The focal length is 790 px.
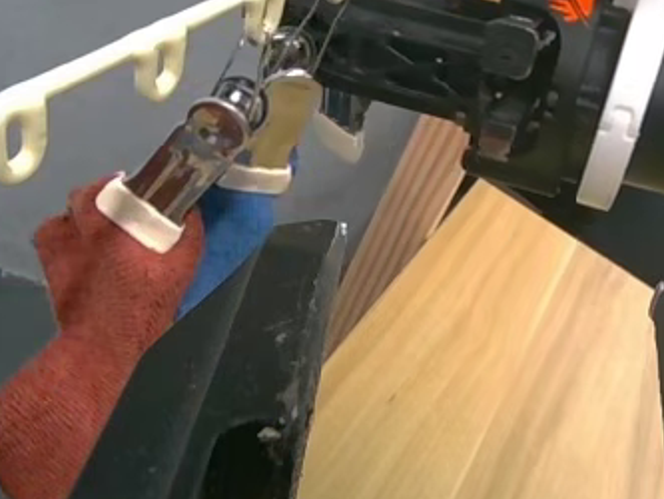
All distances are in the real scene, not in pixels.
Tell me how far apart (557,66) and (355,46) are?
5.2 cm

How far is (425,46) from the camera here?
0.653ft

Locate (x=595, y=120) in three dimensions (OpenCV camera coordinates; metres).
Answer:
(0.067, -0.033, 0.194)

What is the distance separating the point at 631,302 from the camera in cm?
62.1

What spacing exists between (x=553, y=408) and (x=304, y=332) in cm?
48.3

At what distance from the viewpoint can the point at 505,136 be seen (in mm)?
200

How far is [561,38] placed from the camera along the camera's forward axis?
0.190m

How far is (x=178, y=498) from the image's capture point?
0.195 feet

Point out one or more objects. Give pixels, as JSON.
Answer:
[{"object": "red socks", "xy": [100, 286]}]

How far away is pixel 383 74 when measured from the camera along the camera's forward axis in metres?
0.206

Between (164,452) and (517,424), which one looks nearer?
(164,452)

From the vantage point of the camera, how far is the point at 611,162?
19.7cm

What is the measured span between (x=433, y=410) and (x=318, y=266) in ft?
1.417

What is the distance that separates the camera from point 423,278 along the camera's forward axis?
2.033ft

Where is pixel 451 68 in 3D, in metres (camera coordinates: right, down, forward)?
(0.031, -0.046, 0.200)
